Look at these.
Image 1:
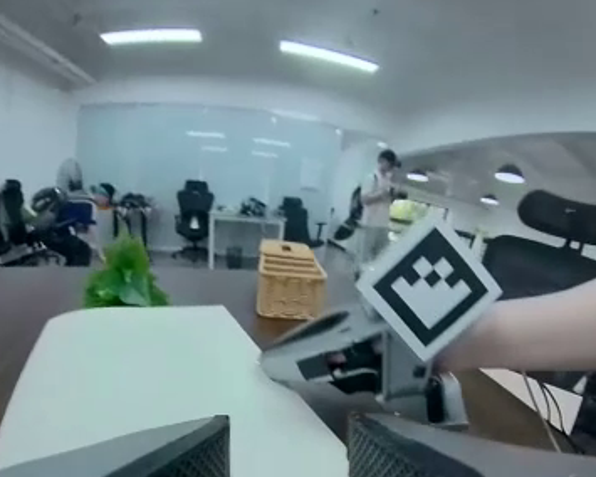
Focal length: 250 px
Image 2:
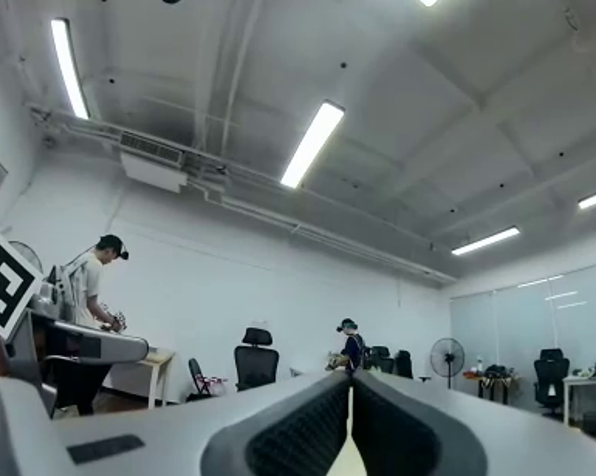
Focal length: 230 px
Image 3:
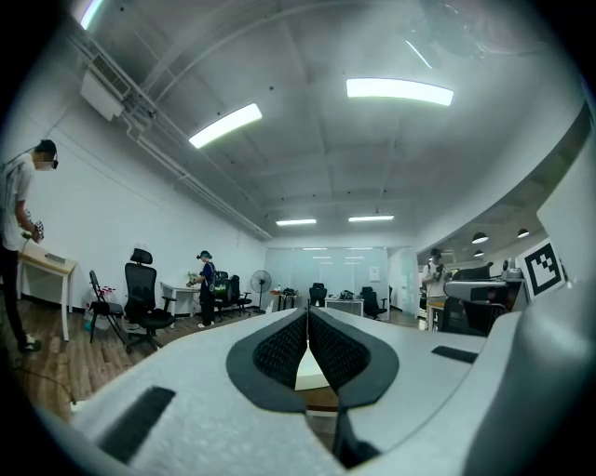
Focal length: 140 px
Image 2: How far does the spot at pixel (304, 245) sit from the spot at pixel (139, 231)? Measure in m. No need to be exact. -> 2.6m
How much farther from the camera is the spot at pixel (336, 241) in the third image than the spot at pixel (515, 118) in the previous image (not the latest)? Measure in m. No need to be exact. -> 2.9m
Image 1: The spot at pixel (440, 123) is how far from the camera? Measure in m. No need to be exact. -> 3.7m
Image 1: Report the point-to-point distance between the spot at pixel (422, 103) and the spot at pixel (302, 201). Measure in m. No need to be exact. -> 2.7m
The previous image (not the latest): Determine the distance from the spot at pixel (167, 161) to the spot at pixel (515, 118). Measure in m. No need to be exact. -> 4.5m
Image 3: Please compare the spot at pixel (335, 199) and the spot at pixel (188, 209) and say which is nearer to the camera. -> the spot at pixel (188, 209)
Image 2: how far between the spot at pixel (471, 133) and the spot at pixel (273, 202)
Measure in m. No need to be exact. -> 3.1m
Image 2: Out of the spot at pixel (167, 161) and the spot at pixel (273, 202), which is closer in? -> the spot at pixel (167, 161)
